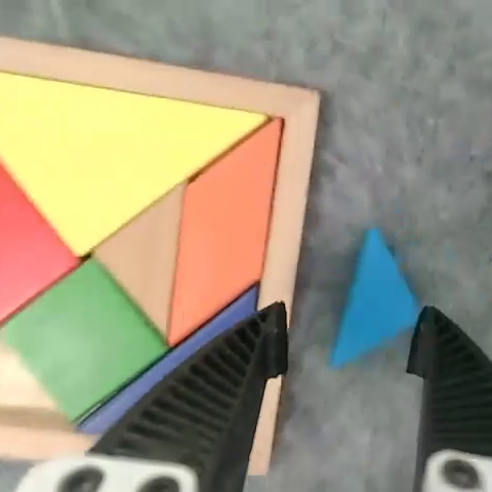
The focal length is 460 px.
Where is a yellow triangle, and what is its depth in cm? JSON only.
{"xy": [93, 153], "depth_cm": 13.6}
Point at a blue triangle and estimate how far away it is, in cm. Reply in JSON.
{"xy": [382, 306], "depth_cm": 14.9}
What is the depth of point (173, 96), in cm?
13.9
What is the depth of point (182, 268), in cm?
14.0
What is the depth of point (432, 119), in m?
0.15
